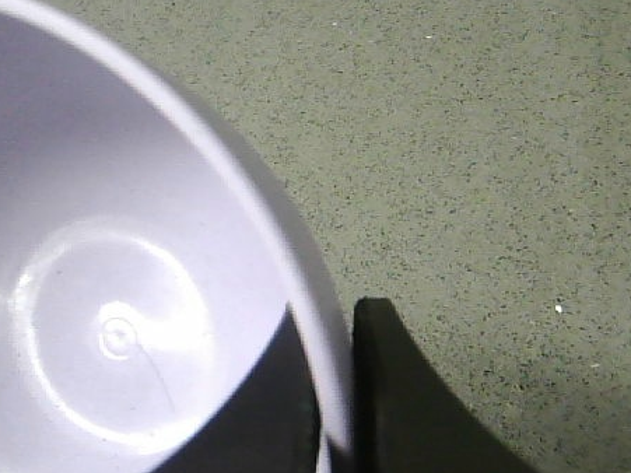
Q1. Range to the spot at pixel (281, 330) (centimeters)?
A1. I'd say 10.4 cm.

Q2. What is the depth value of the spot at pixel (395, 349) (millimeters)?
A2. Approximately 99 mm.

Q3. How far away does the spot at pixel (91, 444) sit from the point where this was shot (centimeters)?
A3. Looks like 16.8 cm.

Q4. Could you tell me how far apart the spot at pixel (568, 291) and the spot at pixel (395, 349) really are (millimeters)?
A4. Best guess: 363 mm.

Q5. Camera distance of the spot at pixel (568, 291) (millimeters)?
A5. Depth: 431 mm.

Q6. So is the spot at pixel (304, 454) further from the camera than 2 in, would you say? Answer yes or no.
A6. Yes

